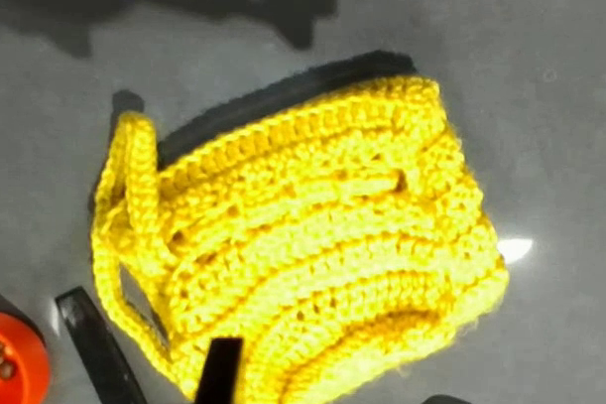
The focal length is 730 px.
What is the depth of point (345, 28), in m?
0.348
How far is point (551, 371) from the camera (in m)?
0.430
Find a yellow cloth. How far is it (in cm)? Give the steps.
Pixel: (303, 243)
Edges: (108, 314), (465, 167)
Span in the image = √((465 - 108)² + (314 - 167)²) = 386 px
Physical span ≈ 18.9 cm
Distance from the camera = focal length × physical span / span in the image = 730 × 18.9 / 386 = 35.7 cm
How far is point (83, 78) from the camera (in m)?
0.338
